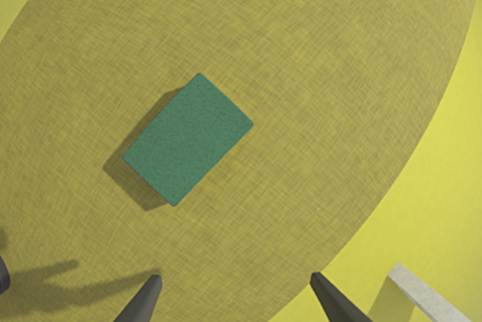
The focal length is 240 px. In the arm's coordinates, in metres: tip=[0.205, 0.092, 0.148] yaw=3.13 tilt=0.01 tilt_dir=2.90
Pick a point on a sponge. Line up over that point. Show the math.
Sponge: at (187, 139)
Where the gripper would land: (230, 226)
Offset right in the image ≈ -0.038 m
Offset up in the image ≈ 0.086 m
Image right, in the arm's axes = (cos(yaw), sin(yaw)) = (cos(3.13), sin(3.13)) = (-1.000, 0.012)
Image up, in the arm's axes = (-sin(yaw), cos(yaw)) = (-0.012, -1.000)
Move = offset right × image right + offset up × image up = -0.038 × (-1.000, 0.012) + 0.086 × (-0.012, -1.000) = (0.037, -0.086) m
Goal = tip + move = (0.205, 0.092) + (0.037, -0.086) = (0.242, 0.006) m
Length of the move = √(0.037² + (-0.086)²) = 0.094 m
Lined up to begin with (within 0.02 m)? 0.094 ≥ 0.02, so no
